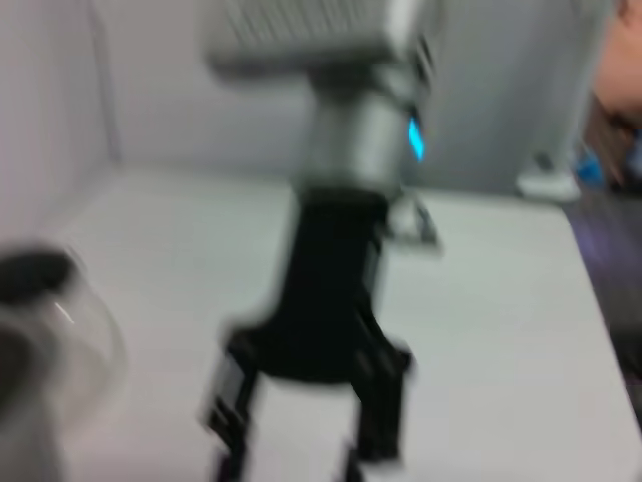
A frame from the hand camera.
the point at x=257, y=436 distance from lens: 18.4 inches
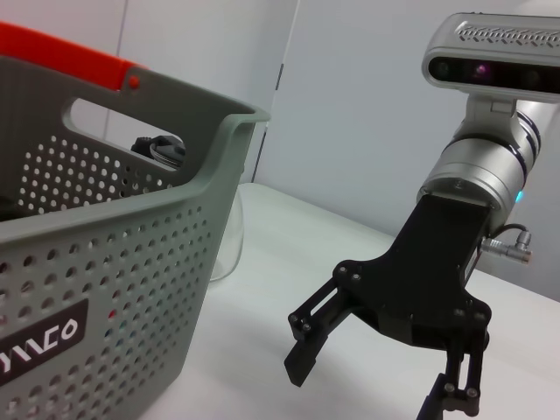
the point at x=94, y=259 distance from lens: 8.7 inches
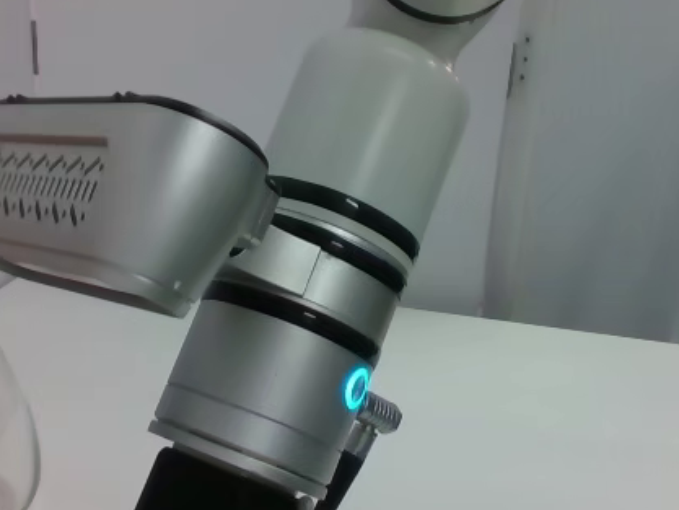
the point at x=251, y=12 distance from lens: 31.4 inches
